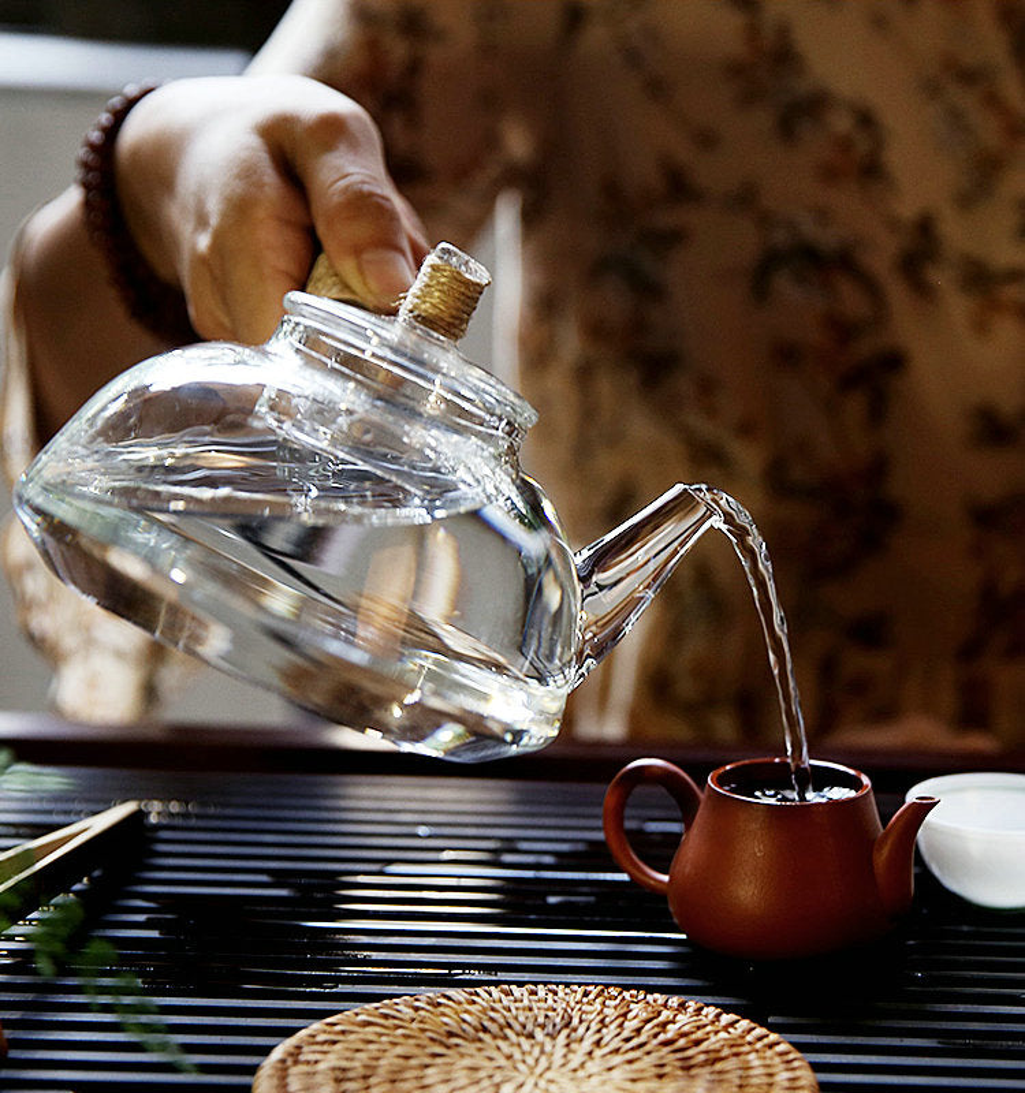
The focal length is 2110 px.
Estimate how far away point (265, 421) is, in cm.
52.8
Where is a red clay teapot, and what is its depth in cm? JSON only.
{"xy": [774, 857], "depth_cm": 58.9}
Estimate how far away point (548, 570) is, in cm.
53.3
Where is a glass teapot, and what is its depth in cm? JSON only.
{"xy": [349, 523], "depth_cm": 50.8}
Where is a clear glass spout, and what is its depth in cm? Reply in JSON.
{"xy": [634, 569], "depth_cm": 57.8}
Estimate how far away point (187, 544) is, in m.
0.506
